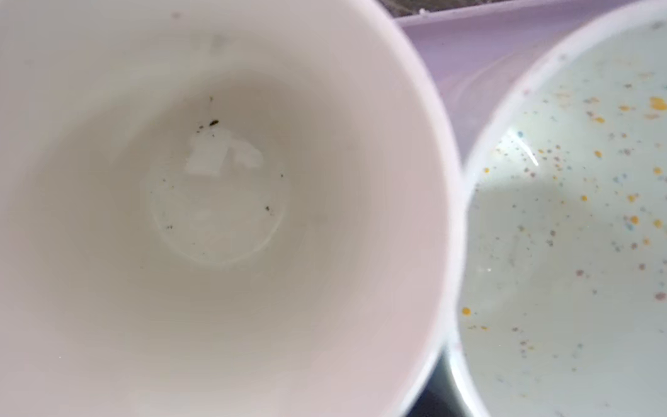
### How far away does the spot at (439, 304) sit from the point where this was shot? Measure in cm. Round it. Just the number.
6

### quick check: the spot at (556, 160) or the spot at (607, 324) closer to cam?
spot at (607, 324)

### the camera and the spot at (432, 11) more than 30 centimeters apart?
No

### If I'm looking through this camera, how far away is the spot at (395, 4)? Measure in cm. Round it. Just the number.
17

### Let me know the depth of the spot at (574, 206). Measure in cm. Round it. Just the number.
16

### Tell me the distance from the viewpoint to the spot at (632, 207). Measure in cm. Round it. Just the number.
14

